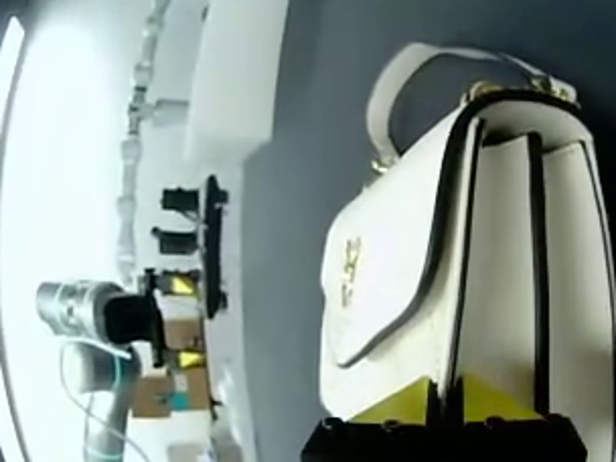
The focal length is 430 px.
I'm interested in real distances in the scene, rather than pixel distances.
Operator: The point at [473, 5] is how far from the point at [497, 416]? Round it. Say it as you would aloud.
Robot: twenty-three centimetres
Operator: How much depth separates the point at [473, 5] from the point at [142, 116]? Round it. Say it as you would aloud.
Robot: one hundred ninety-four centimetres
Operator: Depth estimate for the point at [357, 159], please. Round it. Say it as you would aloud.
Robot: thirty-seven centimetres
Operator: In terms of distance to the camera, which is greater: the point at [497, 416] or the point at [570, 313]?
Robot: the point at [570, 313]
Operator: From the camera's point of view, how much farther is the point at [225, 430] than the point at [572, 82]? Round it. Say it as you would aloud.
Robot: two hundred sixty-eight centimetres
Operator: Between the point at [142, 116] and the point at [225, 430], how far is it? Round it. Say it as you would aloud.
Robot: two hundred eleven centimetres
